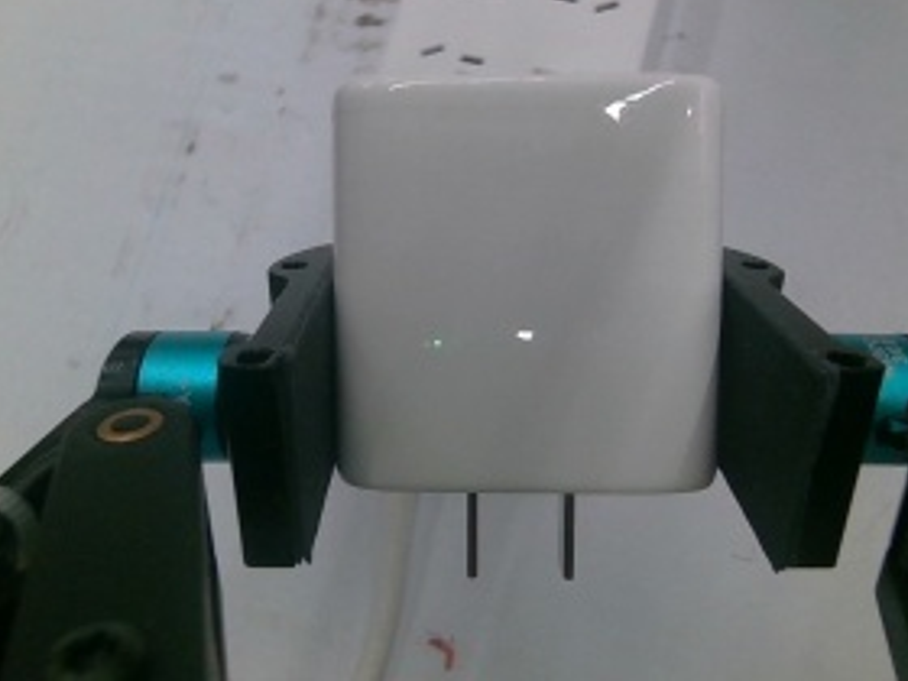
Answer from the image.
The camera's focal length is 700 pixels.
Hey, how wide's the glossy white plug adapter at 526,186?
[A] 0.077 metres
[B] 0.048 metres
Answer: [B]
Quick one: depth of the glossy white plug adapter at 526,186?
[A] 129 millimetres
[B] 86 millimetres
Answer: [B]
